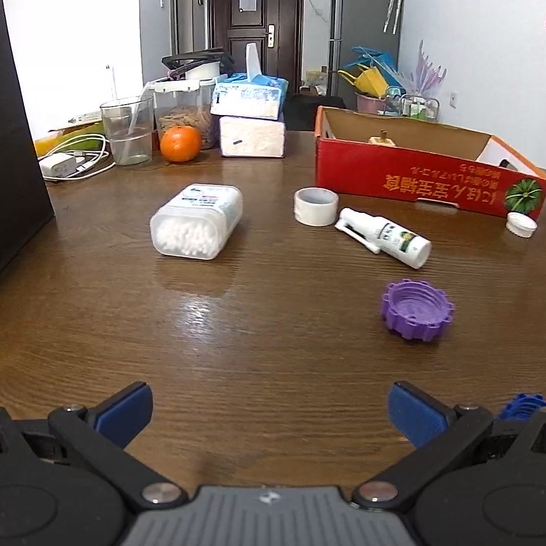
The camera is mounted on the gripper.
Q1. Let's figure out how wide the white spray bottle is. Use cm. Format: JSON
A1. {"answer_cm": 3.3}

